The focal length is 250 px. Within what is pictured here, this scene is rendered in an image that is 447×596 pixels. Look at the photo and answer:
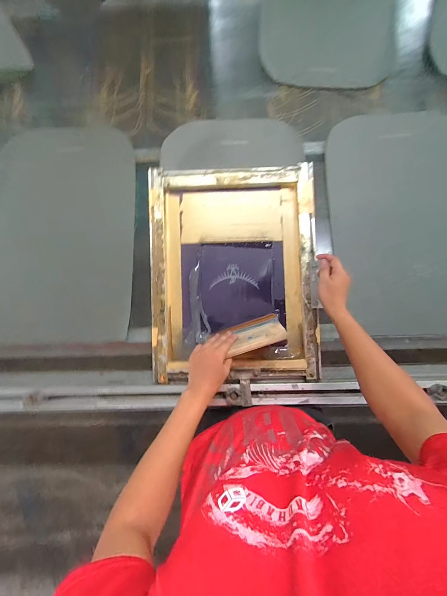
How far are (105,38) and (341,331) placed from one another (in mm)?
1090

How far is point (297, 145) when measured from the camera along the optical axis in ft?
2.380

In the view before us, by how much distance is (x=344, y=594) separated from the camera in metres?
0.170

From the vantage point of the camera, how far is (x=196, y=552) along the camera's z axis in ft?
0.704

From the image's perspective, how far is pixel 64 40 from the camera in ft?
2.600

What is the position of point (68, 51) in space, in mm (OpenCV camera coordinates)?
(-497, -786, 813)

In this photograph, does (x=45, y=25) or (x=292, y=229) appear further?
(x=45, y=25)

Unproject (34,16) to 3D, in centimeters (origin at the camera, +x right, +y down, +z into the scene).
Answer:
(-55.2, -82.1, 74.2)

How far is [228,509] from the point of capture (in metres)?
0.249

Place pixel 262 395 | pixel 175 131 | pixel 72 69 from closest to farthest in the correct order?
pixel 262 395 → pixel 175 131 → pixel 72 69

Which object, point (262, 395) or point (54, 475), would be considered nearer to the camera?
point (262, 395)

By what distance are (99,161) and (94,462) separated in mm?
1506

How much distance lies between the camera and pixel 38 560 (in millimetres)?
1254

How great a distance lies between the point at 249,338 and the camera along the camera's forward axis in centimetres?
57.1

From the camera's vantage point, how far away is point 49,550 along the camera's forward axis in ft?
4.130

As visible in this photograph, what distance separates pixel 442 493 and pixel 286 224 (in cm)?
57.1

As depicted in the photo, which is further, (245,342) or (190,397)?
(245,342)

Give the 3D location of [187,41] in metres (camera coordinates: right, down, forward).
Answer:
(-0.111, -0.791, 0.784)

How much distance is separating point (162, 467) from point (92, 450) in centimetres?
132.2

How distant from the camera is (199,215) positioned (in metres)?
0.676

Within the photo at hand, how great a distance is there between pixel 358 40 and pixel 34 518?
94.40 inches

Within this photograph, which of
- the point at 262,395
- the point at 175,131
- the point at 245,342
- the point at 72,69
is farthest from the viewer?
the point at 72,69

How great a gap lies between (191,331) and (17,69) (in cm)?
103.3
